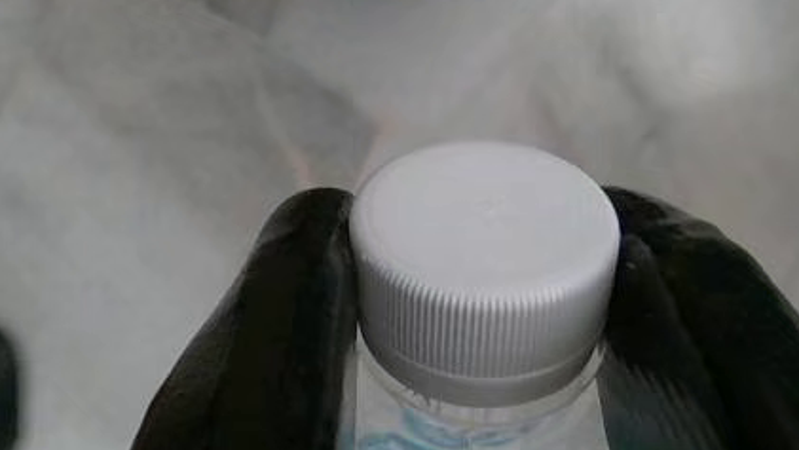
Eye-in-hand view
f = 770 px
Quick check: width of the white cap at pixel x=486, y=242?
roughly 2.6 cm
Checking: how far is the white cap at pixel x=486, y=242 from my camera right now?
roughly 8.1 cm
